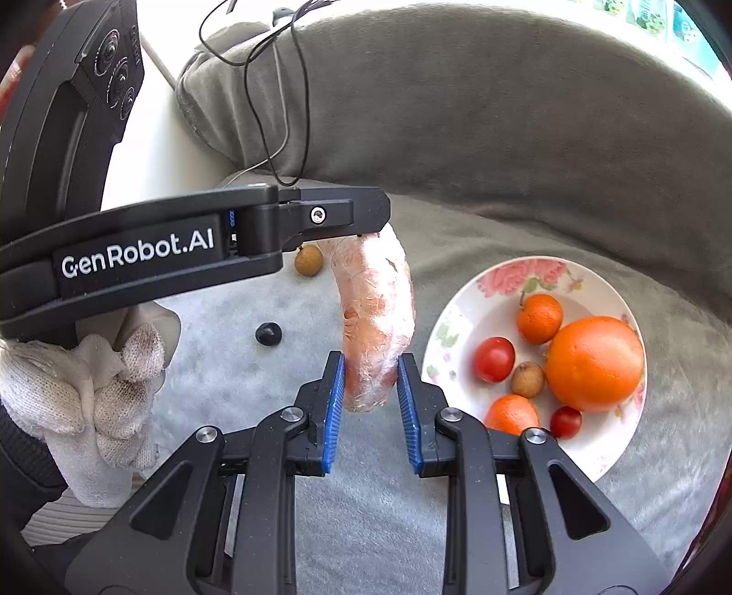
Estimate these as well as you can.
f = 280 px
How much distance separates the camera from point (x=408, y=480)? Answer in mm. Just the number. 172
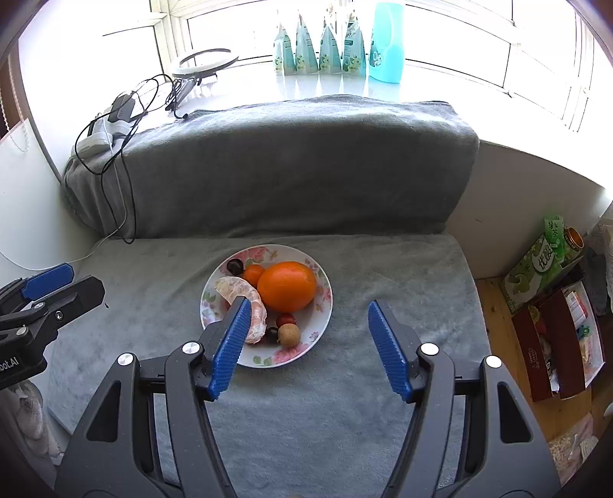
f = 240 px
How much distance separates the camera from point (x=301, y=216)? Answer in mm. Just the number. 391
